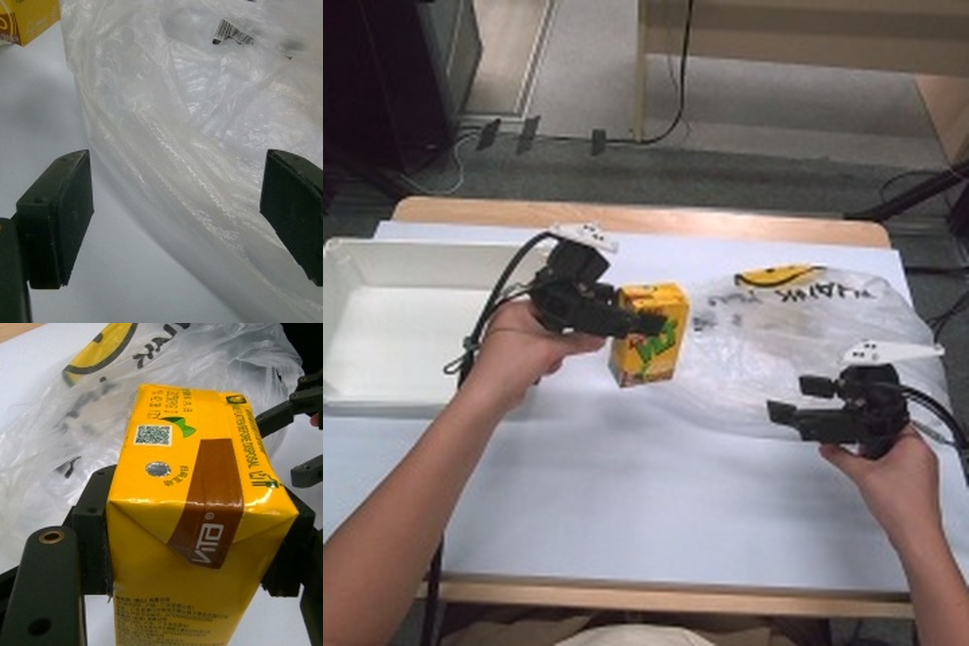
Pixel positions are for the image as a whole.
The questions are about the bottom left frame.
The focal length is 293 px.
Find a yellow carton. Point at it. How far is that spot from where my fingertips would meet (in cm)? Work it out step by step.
Where the fingertips would meet: at (175, 490), depth: about 11.2 cm
Yellow carton: at (197, 525), depth: about 7.1 cm
Forward = object depth - fingertip depth = 7.1 - 11.2 = -4.1 cm
Right of the fingertips: about 0.2 cm
Down from the fingertips: about 0.8 cm
Straight-line distance = sqrt(forward^2 + right^2 + down^2) = sqrt((-4.1)^2 + 0.2^2 + 0.8^2) = 4.2 cm
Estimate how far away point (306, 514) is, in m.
0.074
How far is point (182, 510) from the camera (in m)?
0.069
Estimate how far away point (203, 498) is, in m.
0.070
